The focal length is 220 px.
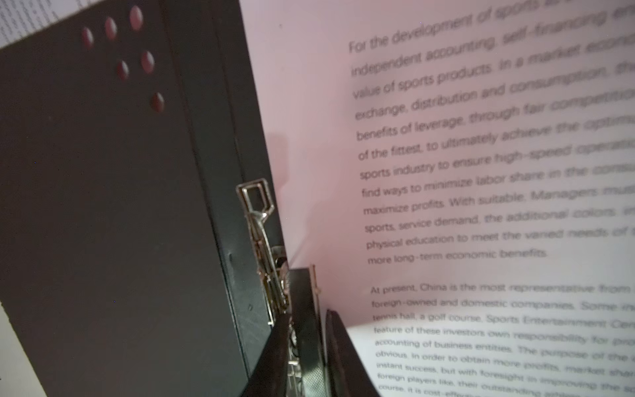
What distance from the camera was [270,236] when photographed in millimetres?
102

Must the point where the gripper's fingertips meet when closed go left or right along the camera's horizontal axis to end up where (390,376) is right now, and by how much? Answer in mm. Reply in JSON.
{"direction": "right", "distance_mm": 41}

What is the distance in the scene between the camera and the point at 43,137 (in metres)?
0.124

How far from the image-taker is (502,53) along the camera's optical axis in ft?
0.219

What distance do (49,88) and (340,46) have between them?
15.0 centimetres

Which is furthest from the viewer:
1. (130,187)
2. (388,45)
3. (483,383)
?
(130,187)

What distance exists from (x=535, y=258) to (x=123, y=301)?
21.2 centimetres

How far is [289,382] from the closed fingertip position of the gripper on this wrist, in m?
0.028

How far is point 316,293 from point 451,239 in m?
0.058

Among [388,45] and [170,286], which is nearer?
[388,45]

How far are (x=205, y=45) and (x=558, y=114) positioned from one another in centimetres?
12.4

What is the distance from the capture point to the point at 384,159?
0.268 ft

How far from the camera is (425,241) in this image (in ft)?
0.280

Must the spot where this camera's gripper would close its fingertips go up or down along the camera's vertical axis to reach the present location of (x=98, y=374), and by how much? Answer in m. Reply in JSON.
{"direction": "down", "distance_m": 0.083}

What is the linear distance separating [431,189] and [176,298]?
143 mm

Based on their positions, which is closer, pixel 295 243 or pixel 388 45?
pixel 388 45

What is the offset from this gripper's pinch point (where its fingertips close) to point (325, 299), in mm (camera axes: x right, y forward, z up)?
(10, 8, 7)

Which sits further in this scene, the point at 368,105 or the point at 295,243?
the point at 295,243

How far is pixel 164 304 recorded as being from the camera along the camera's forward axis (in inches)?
5.28

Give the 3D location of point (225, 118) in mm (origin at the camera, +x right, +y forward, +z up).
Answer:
(-35, 95, 32)

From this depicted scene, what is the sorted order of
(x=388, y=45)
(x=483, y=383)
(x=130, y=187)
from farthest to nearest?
1. (x=130, y=187)
2. (x=483, y=383)
3. (x=388, y=45)

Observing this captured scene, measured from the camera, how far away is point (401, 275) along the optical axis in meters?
0.091

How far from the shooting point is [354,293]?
3.85 inches

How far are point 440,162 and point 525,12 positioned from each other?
44 mm

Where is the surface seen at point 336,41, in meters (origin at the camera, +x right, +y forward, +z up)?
(0.010, 0.077, 0.051)

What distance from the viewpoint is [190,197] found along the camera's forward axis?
110 mm

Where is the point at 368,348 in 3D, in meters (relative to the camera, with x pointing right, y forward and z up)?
(0.029, 0.104, -0.066)
